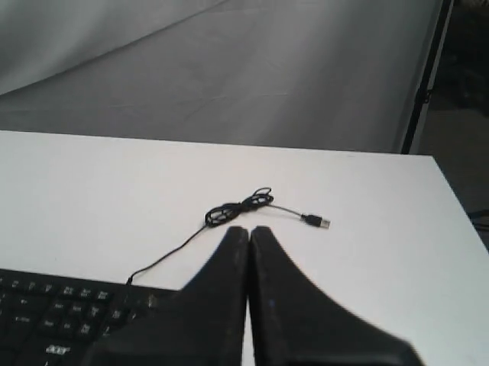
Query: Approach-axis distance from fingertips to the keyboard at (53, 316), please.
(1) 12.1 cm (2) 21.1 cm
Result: 2
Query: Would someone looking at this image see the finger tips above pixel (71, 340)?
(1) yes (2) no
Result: 1
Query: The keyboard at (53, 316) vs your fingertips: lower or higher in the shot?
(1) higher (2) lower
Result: 2
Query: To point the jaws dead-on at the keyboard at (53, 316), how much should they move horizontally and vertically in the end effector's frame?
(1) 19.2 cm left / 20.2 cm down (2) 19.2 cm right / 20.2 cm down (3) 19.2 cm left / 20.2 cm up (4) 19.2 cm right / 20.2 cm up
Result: 1
